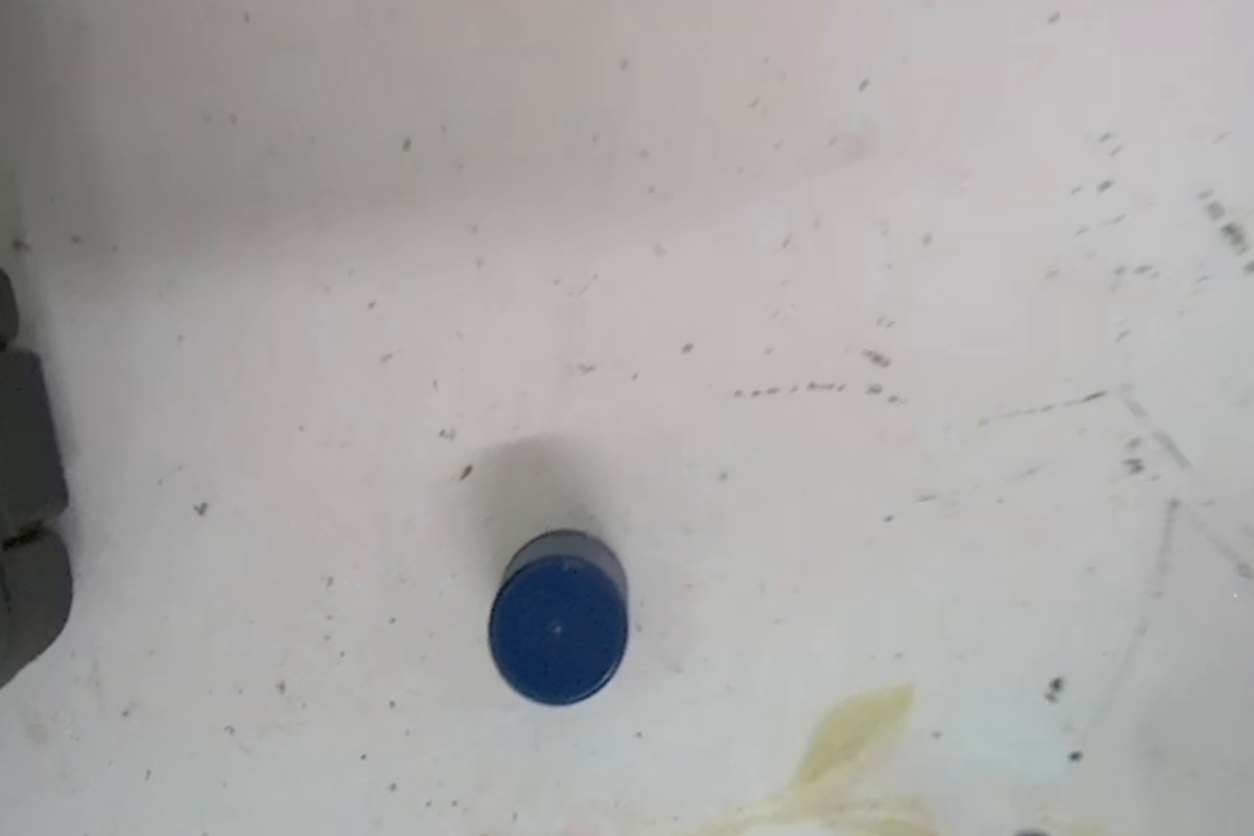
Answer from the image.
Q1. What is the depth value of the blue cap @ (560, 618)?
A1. 0.182 metres

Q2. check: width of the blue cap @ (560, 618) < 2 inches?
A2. yes

